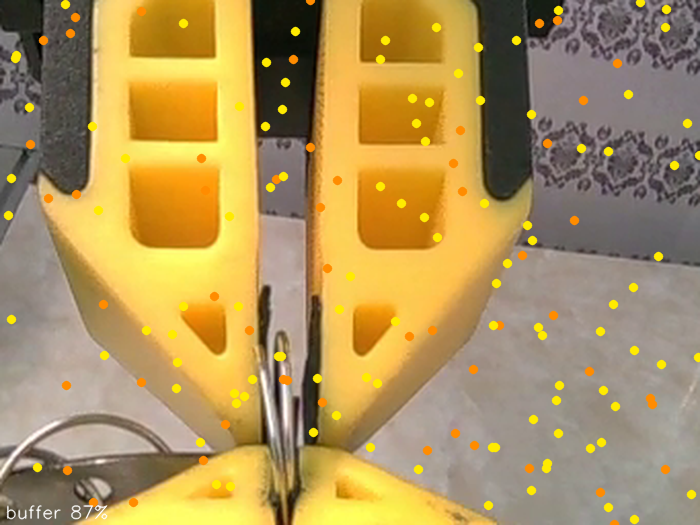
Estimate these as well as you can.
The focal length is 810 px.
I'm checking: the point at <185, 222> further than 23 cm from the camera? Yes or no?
No

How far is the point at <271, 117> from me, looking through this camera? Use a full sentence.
Along the camera's viewing axis, the point at <271, 117> is 15.6 cm out.

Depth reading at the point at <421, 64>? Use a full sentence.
Along the camera's viewing axis, the point at <421, 64> is 10.2 cm out.

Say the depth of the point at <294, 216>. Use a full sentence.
The camera sees the point at <294, 216> at a depth of 77.5 cm.

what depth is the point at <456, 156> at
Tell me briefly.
The point at <456, 156> sits 10.0 cm from the camera.

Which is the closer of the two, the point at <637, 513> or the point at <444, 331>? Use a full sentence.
Between the point at <444, 331> and the point at <637, 513>, the nearer to the camera turns out to be the point at <444, 331>.

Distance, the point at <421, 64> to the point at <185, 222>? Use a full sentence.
The point at <185, 222> lies at a distance from the point at <421, 64> of about 3.6 cm.

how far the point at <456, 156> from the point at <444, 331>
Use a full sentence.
Taking depth into account, the point at <456, 156> and the point at <444, 331> are 2.1 cm apart.

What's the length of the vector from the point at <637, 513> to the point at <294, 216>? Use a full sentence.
The Euclidean distance from the point at <637, 513> to the point at <294, 216> measures 40.1 cm.

